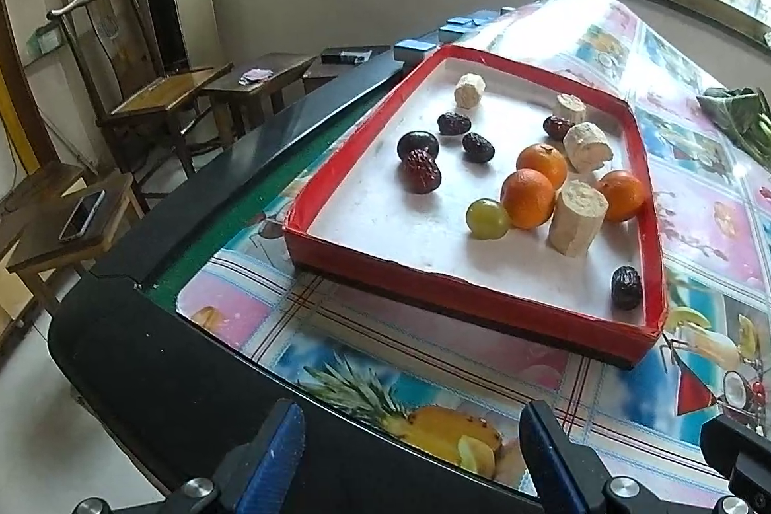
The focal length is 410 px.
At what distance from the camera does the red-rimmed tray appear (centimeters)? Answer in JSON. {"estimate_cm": 19.5}
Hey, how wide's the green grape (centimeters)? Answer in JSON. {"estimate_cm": 2.3}
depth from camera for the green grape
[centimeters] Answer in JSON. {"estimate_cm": 22.3}
